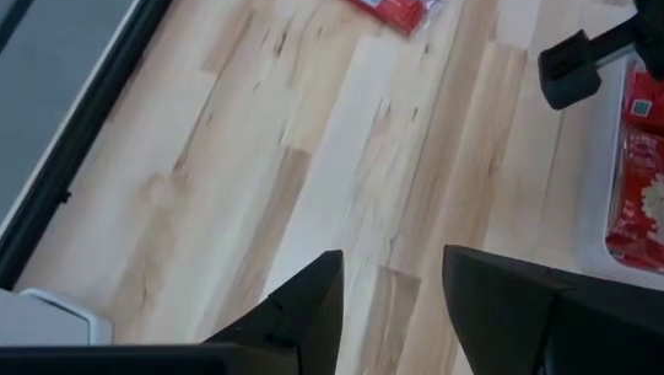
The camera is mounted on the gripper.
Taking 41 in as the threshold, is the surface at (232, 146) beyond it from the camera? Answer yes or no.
No.

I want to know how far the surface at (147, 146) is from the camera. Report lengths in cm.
About 42.8 cm.

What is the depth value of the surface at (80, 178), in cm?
About 42.4 cm.

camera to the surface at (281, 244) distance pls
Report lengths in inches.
About 15.1 in.

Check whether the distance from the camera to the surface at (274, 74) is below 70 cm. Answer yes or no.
Yes.

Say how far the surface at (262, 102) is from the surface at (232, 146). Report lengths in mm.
About 58 mm.

